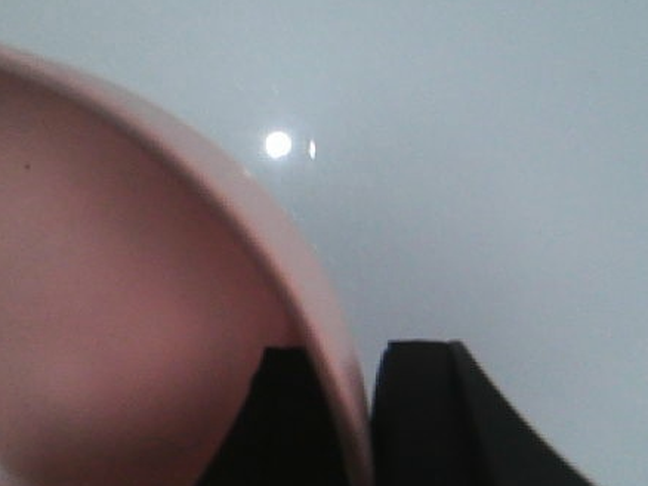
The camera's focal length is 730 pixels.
Please tell me the depth of point [443, 25] as seen from the camera. Use centimetres. A rough figure will do. Spell it out. Answer: forty-one centimetres
Estimate depth: point [543, 11]. Use centimetres. A rough figure will do. Spell it out. Answer: forty centimetres
Check whether the distance from the camera to point [215, 33] exceeds 25 centimetres. Yes or no? Answer: yes
Is point [46, 0] farther from the camera than point [119, 228]? Yes or no? Answer: yes
Depth of point [366, 130] from the viewer in centimetres? A rough figure will do. Spell it out. Answer: thirty-nine centimetres
